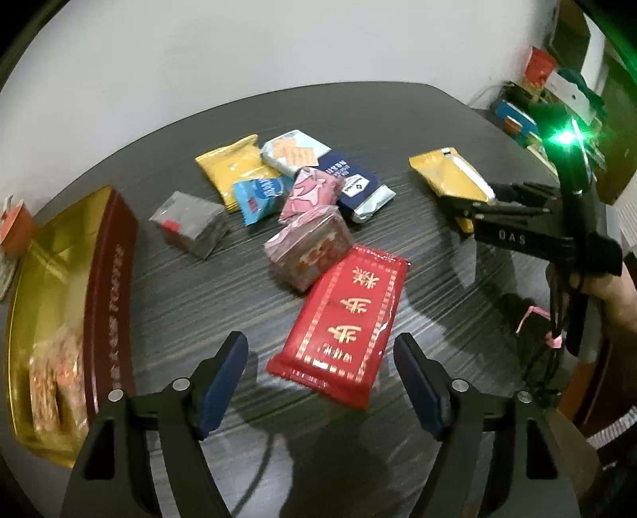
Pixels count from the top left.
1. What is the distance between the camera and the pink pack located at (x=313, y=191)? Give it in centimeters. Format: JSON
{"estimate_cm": 15.9}
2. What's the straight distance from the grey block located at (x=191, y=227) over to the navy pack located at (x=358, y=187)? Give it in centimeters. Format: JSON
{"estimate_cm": 13.2}
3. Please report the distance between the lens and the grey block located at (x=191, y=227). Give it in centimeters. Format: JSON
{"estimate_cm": 15.7}
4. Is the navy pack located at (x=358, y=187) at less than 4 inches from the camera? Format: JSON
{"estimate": false}
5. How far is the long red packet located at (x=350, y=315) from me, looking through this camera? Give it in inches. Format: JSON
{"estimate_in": 5.5}
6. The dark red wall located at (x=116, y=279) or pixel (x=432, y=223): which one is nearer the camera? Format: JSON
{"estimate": "dark red wall located at (x=116, y=279)"}
